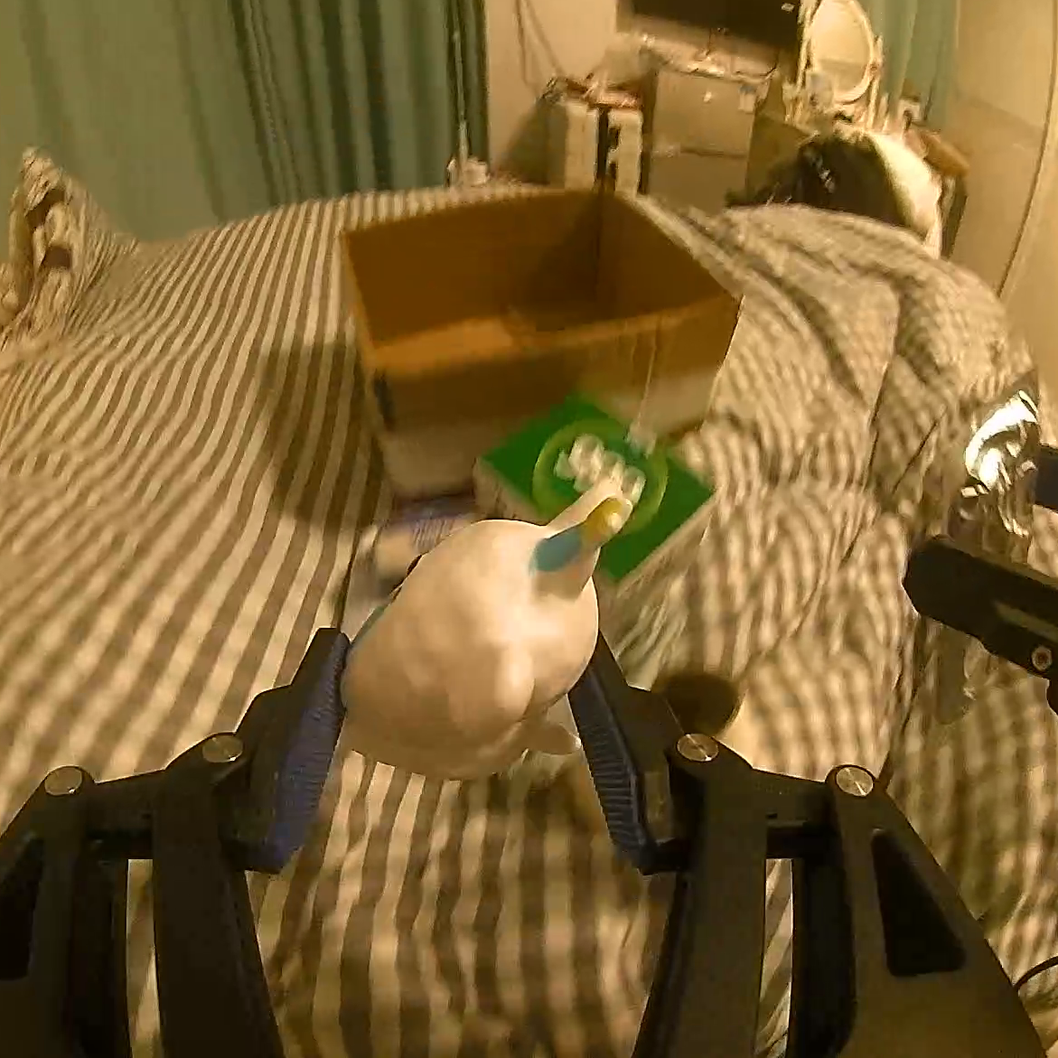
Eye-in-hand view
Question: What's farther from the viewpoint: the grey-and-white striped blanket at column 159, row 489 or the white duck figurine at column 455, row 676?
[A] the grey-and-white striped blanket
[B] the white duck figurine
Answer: A

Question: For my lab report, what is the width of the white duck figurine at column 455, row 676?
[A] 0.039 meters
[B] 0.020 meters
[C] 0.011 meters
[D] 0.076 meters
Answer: A

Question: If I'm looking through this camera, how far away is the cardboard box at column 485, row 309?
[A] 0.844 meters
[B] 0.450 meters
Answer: B

